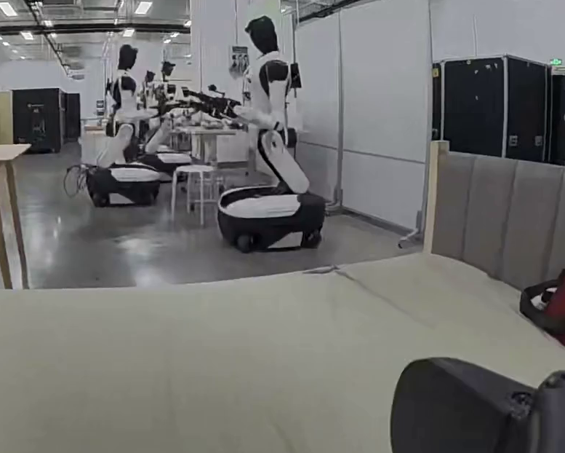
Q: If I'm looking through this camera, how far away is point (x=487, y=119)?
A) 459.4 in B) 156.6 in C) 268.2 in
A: B) 156.6 in
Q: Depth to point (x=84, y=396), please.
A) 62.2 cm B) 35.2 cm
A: A) 62.2 cm
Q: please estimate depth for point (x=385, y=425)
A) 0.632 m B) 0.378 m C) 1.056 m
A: A) 0.632 m
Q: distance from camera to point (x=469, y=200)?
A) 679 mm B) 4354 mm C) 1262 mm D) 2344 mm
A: C) 1262 mm
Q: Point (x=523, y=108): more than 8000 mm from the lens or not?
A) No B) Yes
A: A) No
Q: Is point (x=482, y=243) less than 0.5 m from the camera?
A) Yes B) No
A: B) No
